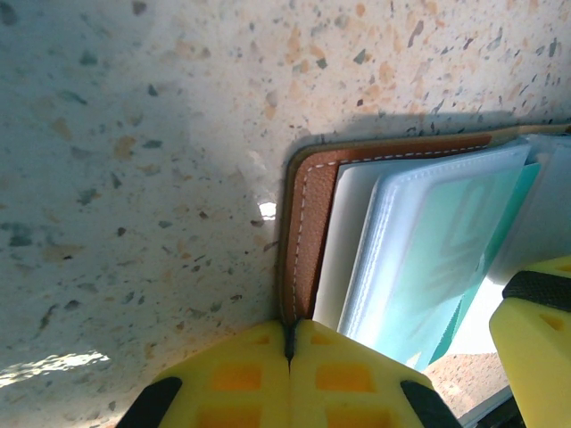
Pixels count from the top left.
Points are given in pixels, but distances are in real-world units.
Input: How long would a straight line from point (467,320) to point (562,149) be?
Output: 68 millimeters.
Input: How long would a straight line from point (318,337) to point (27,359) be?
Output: 56 millimeters.
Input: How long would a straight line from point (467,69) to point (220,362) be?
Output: 86 millimeters.
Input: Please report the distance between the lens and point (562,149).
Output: 97 millimeters.
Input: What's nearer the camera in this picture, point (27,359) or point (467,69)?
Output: Point (27,359).
